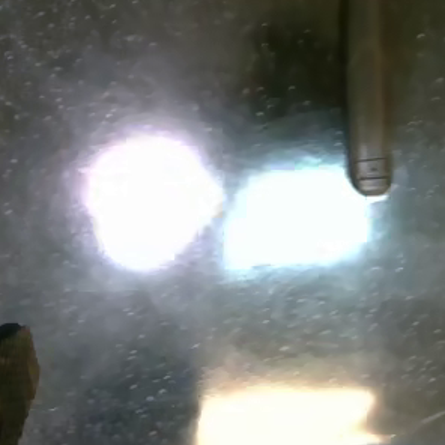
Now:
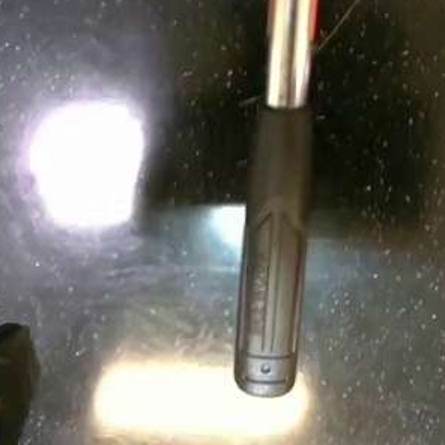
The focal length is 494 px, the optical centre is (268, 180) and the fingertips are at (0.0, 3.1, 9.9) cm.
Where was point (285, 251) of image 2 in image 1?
[375, 78]
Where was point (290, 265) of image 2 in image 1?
[379, 90]
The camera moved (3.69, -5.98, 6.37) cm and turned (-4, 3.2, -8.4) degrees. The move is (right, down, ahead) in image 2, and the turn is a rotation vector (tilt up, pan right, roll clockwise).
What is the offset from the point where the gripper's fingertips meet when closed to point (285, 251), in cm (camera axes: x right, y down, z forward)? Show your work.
Same point in image 1: (375, 78)
Lens distortion: small
Without the rotation = (375, 78) rotated by (4, -3.2, 8.4) degrees = (364, 58)
Shift in y = 58 − 251 = -193 px
Pixels from centre = 58 − 180 = -122 px
Depth = (focal length × move down − pixels from centre × move ahead) ÷ shift = (494 × (-5.98) − (-122) × 6.37) ÷ (-193) = (-2954.12 − (-777.14)) ÷ (-193) = -2176.98 ÷ (-193) = 11.3 cm
Right of the camera = (x − centre x) × depth ÷ focal length = (285 − 268) × 11.3 ÷ 494 = 0.4 cm
Down from the camera = (y − centre y) × depth ÷ focal length = (251 − 180) × 11.3 ÷ 494 = 1.6 cm
Offset = (right, down, depth) − fingertips = (0.4, 1.6, 11.3) − (0.0, 3.1, 9.9) = (0.4, -1.5, 1.4) cm
Between the fingers? no
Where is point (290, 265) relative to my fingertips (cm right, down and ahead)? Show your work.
Same point in image 1: (379, 90)
Lens distortion: small
Without the rotation = (379, 90) rotated by (4, -3.2, 8.4) degrees = (366, 71)
Shift in y = 71 − 265 = -194 px
Pixels from centre = 71 − 180 = -109 px
Depth = (focal length × move down − pixels from centre × move ahead) ÷ shift = (494 × (-5.98) − (-109) × 6.37) ÷ (-194) = (-2954.12 − (-694.33)) ÷ (-194) = -2259.79 ÷ (-194) = 11.6 cm
Right of the camera = (x − centre x) × depth ÷ focal length = (290 − 268) × 11.6 ÷ 494 = 0.5 cm
Down from the camera = (y − centre y) × depth ÷ focal length = (265 − 180) × 11.6 ÷ 494 = 2.0 cm
Offset = (right, down, depth) − fingertips = (0.5, 2.0, 11.6) − (0.0, 3.1, 9.9) = (0.5, -1.1, 1.7) cm
Between the fingers? no
